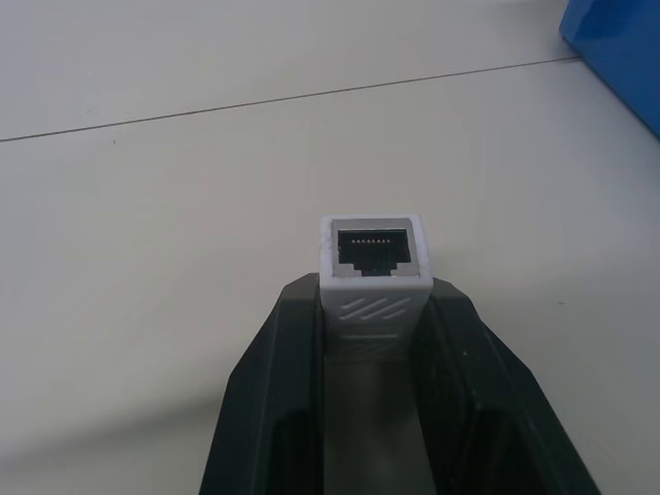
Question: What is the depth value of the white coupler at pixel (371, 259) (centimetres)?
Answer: Looks like 7.7 cm.

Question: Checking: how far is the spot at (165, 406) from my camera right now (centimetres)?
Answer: Maybe 9.3 cm.

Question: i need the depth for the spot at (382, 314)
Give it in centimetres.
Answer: Approximately 7.8 cm.

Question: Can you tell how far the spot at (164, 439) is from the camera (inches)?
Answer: I'd say 3.5 in.

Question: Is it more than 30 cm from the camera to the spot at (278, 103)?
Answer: no

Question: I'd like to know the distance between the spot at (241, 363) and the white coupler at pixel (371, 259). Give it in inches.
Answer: Roughly 1.2 in in a straight line.

